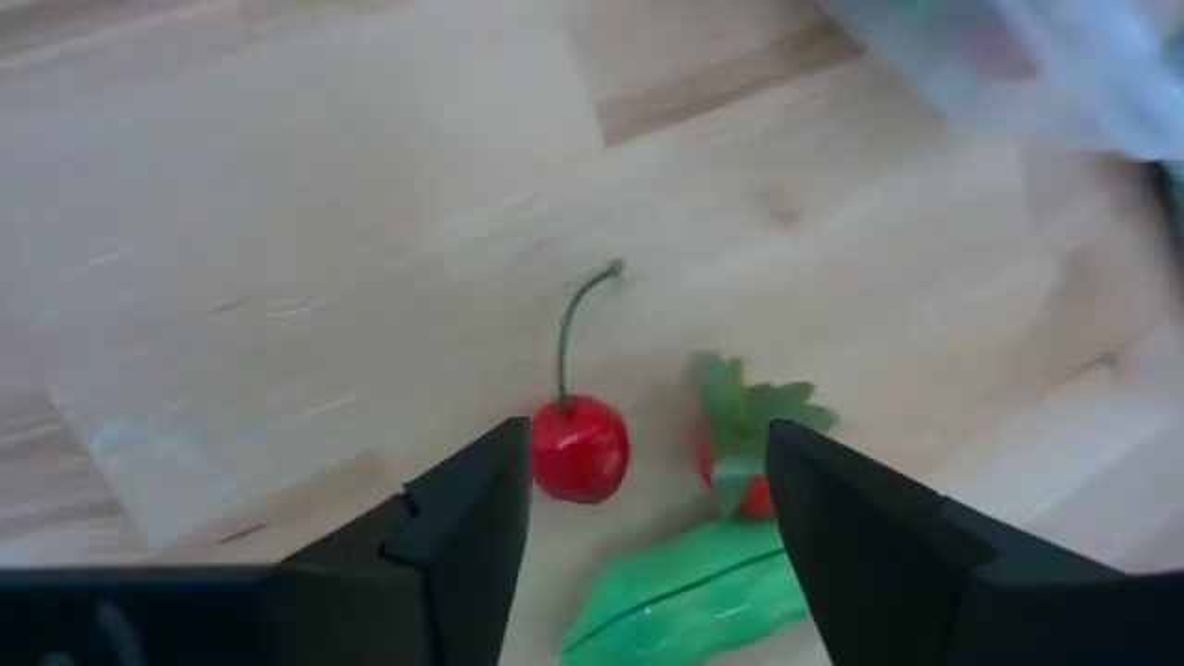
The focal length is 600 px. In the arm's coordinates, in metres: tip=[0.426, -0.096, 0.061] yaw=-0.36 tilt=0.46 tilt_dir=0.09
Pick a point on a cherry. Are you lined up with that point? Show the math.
Cherry: pixel (578, 446)
Spot straight below the gripper: (584, 405)
Offset right in the image ≈ -0.002 m
Offset up in the image ≈ -0.009 m
Image right, in the arm's axes = (cos(yaw), sin(yaw)) = (cos(-0.36), sin(-0.36)) = (0.936, -0.352)
Image up, in the arm's axes = (-sin(yaw), cos(yaw)) = (0.352, 0.936)
Move = offset right · image right + offset up · image up = -0.002 · (0.936, -0.352) + (-0.009) · (0.352, 0.936) = (-0.005, -0.008) m
Target = tip + move = (0.426, -0.096) + (-0.005, -0.008) = (0.421, -0.104) m
Length of the move = √((-0.005)² + (-0.008)²) = 0.009 m
Lined up (within 0.02 m)? 0.009 < 0.02, so yes
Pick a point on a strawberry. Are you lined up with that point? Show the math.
Strawberry: pixel (744, 450)
Spot straight below the gripper: (584, 405)
Offset right in the image ≈ 0.039 m
Offset up in the image ≈ -0.014 m
Image right, in the arm's axes = (cos(yaw), sin(yaw)) = (cos(-0.36), sin(-0.36)) = (0.936, -0.352)
Image up, in the arm's axes = (-sin(yaw), cos(yaw)) = (0.352, 0.936)
Move = offset right · image right + offset up · image up = 0.039 · (0.936, -0.352) + (-0.014) · (0.352, 0.936) = (0.032, -0.027) m
Target = tip + move = (0.426, -0.096) + (0.032, -0.027) = (0.458, -0.123) m
Length of the move = √(0.032² + (-0.027)²) = 0.042 m
Lined up (within 0.02 m)? 0.042 ≥ 0.02, so no
